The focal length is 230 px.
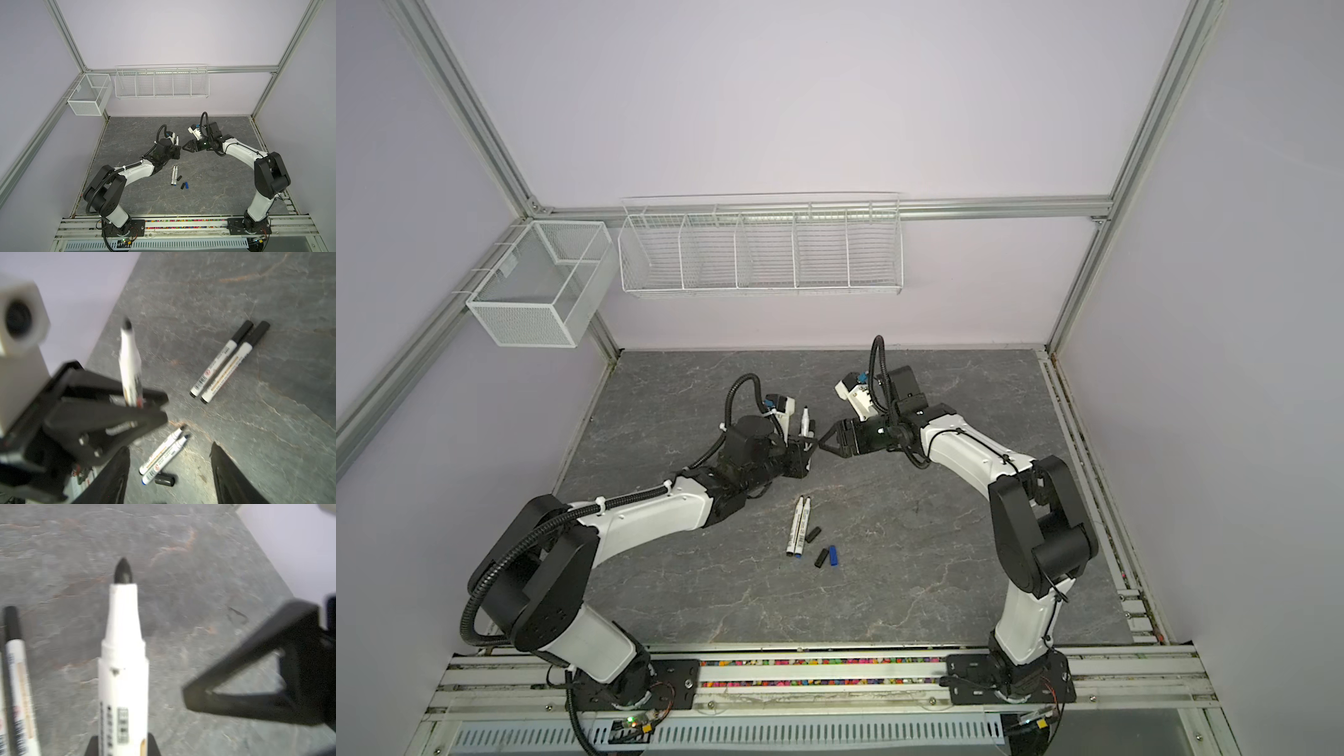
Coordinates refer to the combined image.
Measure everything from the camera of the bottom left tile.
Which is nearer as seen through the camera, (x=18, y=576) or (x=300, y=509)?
(x=18, y=576)

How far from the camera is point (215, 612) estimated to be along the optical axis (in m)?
0.391

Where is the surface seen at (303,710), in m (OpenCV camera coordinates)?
(0.073, 0.042, 0.150)

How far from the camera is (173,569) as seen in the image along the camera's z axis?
38.1 cm

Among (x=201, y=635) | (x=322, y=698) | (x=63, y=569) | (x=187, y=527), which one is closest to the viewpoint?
(x=322, y=698)

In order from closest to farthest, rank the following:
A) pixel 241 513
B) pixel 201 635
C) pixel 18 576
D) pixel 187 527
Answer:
1. pixel 18 576
2. pixel 201 635
3. pixel 187 527
4. pixel 241 513

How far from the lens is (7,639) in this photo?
18.2 cm

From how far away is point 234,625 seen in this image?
40.2 cm

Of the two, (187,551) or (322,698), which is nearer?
(322,698)

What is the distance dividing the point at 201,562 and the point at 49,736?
361 millimetres

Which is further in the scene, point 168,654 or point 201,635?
point 201,635

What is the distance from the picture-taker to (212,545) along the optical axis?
1.597ft

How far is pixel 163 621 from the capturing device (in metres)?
0.317

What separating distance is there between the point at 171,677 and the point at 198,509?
39.9 cm

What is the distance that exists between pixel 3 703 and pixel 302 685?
0.205 m

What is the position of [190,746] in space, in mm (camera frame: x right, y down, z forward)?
(21, 116, 259)

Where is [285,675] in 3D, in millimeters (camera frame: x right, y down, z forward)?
(65, 24, 152)

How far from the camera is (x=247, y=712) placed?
144mm

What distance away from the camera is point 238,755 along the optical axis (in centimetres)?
29.2

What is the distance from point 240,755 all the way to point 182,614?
0.174 meters

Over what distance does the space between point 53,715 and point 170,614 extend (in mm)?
197

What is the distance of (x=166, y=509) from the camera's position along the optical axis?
0.455 m

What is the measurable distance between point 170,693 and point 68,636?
132 millimetres
